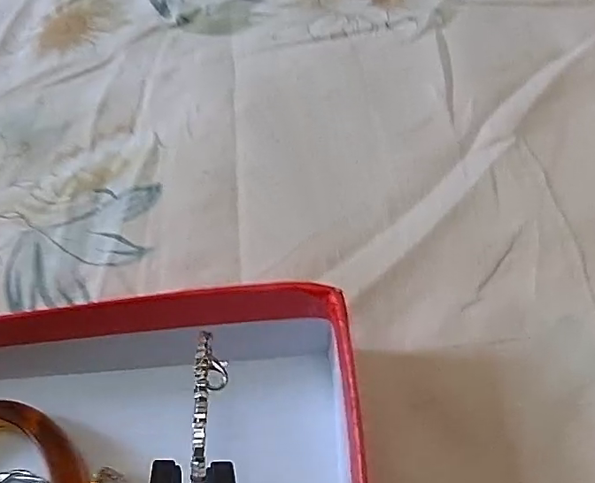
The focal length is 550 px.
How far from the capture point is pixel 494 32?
268 millimetres

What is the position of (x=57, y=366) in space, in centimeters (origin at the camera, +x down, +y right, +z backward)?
(4.0, -7.9, -16.5)

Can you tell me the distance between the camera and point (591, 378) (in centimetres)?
15.1

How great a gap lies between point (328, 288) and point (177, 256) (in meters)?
0.073

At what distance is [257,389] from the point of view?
0.162 metres

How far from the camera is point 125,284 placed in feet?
0.613

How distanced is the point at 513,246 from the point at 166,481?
0.138m

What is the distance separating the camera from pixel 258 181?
210 millimetres

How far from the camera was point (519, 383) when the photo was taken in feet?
0.505

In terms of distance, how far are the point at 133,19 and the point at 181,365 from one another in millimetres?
256

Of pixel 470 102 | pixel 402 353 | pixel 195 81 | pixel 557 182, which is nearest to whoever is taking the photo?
pixel 402 353

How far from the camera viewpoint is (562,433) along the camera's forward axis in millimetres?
143

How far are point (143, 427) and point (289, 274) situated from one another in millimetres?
69

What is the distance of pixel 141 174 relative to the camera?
0.727 feet

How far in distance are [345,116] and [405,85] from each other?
0.115ft

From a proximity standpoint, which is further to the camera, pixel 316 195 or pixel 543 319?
pixel 316 195

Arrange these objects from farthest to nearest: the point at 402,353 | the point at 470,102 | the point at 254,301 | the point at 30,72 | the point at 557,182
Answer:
the point at 30,72 > the point at 470,102 > the point at 557,182 > the point at 402,353 > the point at 254,301

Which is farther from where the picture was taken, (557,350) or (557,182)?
(557,182)

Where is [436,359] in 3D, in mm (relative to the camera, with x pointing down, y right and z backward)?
(35, 44, -163)

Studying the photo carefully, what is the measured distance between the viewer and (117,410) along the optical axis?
161mm

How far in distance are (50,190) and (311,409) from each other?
0.498 feet

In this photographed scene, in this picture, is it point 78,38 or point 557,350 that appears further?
point 78,38

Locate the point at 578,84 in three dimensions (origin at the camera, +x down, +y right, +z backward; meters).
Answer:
(-0.078, 0.135, -0.229)
